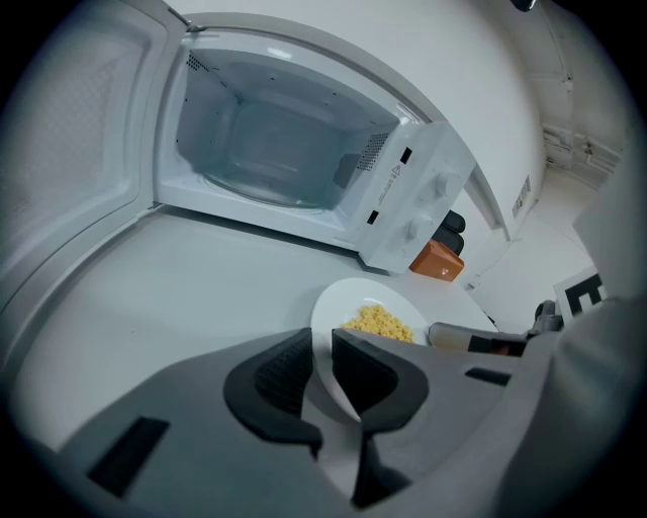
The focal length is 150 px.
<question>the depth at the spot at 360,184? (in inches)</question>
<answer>8.8 in</answer>
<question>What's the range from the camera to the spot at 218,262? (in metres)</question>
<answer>0.150 m</answer>
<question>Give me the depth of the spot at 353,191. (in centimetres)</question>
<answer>24.3 cm</answer>
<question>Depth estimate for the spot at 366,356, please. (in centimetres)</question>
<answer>7.2 cm</answer>
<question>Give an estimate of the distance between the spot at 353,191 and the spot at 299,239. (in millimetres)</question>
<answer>122 mm</answer>
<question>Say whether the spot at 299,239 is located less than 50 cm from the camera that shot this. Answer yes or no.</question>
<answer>Yes</answer>
